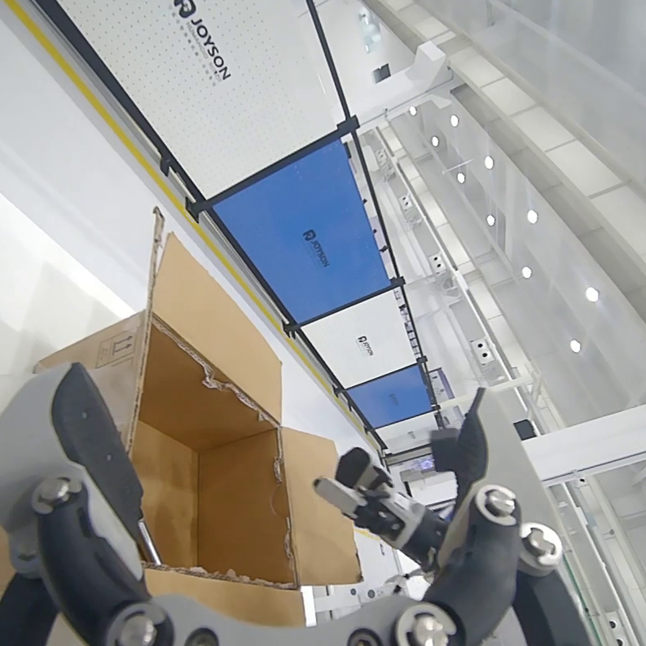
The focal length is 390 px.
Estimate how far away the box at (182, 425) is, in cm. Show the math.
True size ≈ 39.2 cm
Edges: (117, 323), (303, 613)
Size in the image = √((303 - 117)² + (613 - 323)²) = 345 px
Depth = focal length × true size / size in the image = 390 × 39.2 / 345 = 44.3 cm
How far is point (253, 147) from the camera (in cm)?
233.5
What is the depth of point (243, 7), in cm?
179.1
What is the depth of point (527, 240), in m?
6.312
